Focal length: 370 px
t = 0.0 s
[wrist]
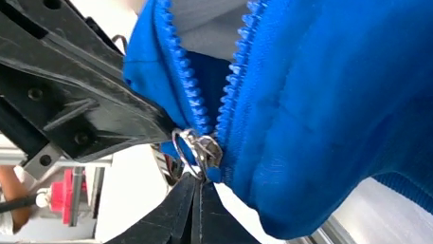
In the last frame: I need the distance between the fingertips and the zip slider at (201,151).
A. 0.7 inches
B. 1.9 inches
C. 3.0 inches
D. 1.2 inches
D
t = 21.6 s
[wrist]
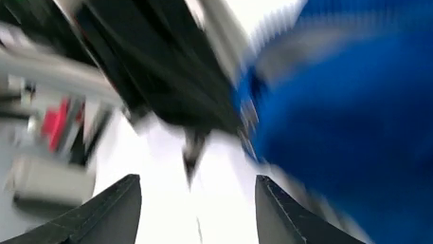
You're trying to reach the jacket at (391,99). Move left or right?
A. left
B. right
B
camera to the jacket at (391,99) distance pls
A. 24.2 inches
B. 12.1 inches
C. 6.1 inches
C
